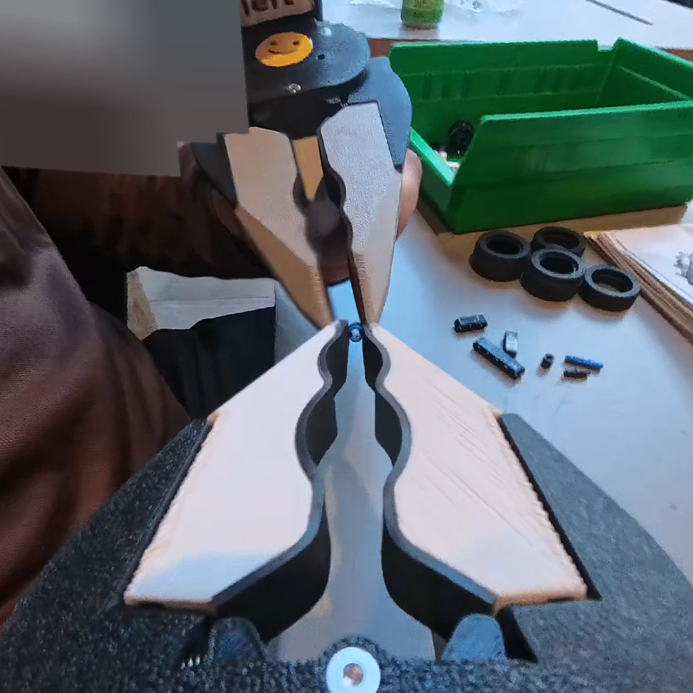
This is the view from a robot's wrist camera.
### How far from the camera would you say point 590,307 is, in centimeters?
36.2

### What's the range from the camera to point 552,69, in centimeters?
55.0

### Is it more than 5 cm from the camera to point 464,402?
yes

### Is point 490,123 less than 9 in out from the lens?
no

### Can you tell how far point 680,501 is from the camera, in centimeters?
24.2

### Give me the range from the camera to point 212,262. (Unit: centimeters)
37.2

